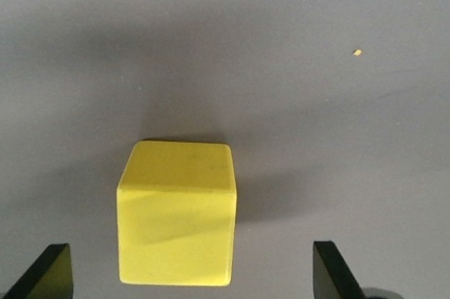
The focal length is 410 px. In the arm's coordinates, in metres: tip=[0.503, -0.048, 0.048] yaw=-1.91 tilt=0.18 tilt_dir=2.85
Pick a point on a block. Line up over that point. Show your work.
Block: pixel (176, 193)
Spot straight below the gripper: (194, 225)
Offset right in the picture ≈ -0.007 m
Offset up in the picture ≈ 0.016 m
Picture right, in the arm's axes = (cos(yaw), sin(yaw)) = (cos(-1.91), sin(-1.91)) = (-0.333, -0.943)
Picture up, in the arm's axes = (-sin(yaw), cos(yaw)) = (0.943, -0.333)
Move = offset right * picture right + offset up * picture up = -0.007 * (-0.333, -0.943) + 0.016 * (0.943, -0.333) = (0.017, 0.001) m
New position = tip + move = (0.503, -0.048) + (0.017, 0.001) = (0.520, -0.047) m
Length of the move = sqrt(0.017^2 + 0.001^2) = 0.017 m
Lined up already (within 0.02 m)? 0.017 < 0.02, so yes
